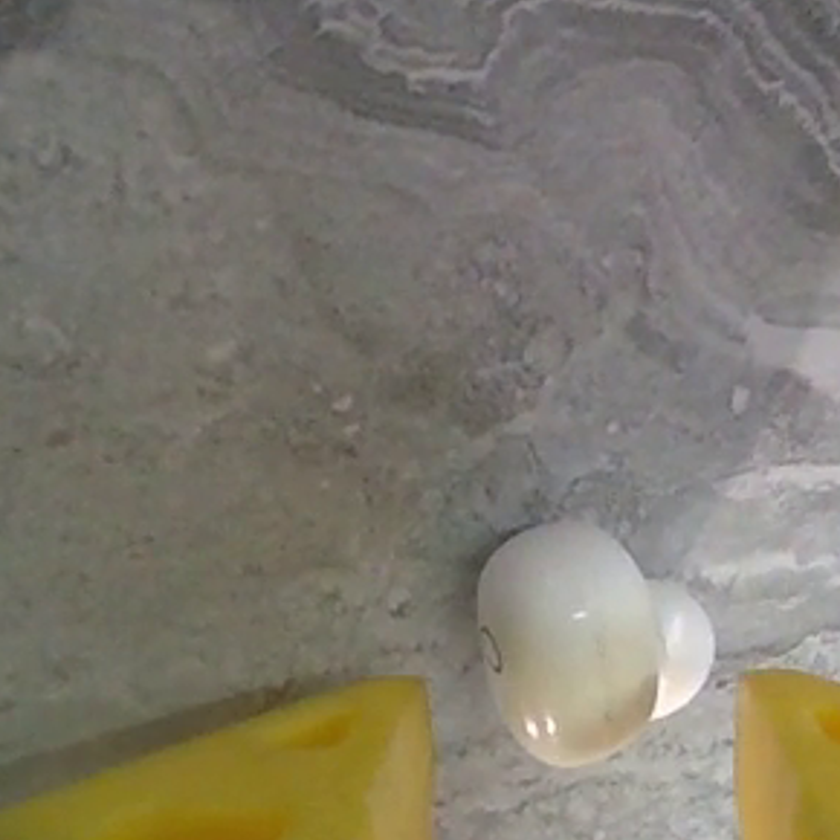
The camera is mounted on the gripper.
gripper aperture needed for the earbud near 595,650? 1.6 cm
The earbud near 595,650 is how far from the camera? 9.0 cm
